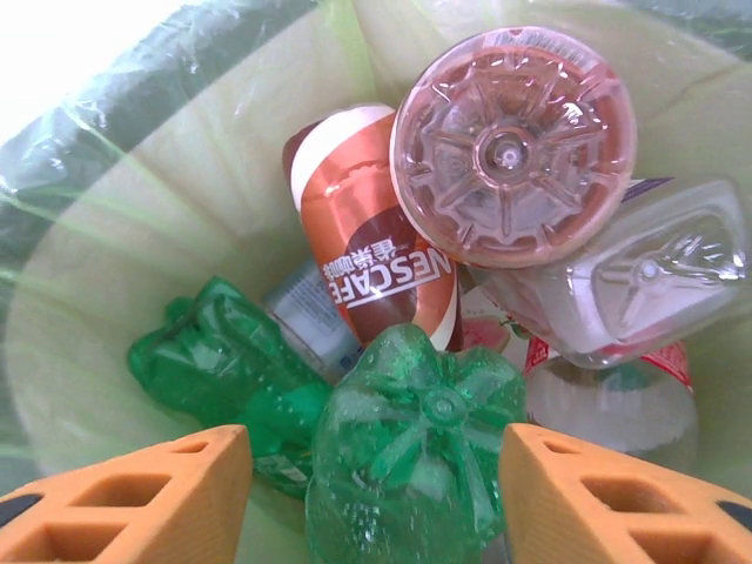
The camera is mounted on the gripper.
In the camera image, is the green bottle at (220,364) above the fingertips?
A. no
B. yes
B.
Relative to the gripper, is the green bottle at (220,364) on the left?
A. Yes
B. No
A.
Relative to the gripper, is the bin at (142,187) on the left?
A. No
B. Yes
B.
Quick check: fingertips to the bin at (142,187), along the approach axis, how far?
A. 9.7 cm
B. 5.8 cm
A.
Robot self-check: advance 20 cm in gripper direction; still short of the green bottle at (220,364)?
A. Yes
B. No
B.
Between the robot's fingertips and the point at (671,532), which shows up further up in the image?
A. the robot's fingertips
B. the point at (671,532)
A.
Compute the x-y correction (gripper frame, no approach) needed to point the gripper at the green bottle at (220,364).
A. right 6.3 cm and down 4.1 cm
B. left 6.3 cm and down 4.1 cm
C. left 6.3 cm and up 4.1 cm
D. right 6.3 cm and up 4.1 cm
B.
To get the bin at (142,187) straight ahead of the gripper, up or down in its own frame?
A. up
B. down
A.
